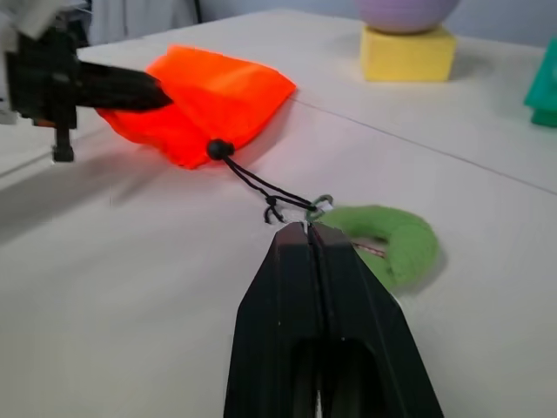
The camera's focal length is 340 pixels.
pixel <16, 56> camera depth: 20.6cm.
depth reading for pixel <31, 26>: 20.0cm.
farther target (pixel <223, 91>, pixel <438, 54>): Pixel <438, 54>.
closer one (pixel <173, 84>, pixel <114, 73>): Pixel <114, 73>.
